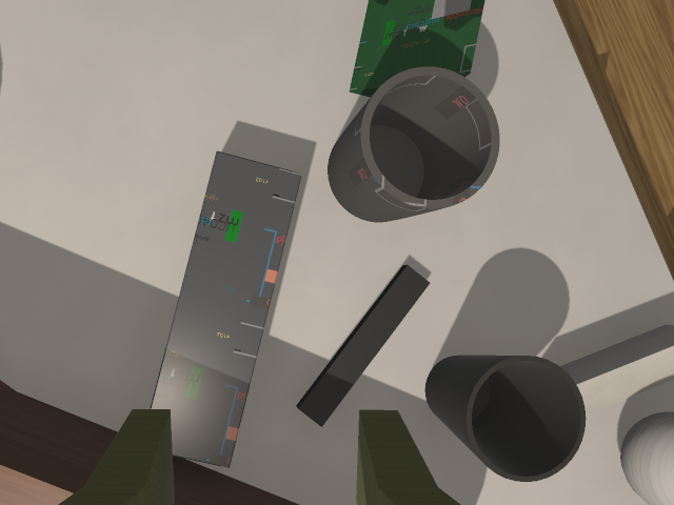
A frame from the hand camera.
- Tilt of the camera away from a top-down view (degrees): 12
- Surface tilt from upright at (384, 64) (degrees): 33
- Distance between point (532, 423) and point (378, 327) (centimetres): 11
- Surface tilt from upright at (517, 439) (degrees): 6
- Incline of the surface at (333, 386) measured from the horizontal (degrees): 0
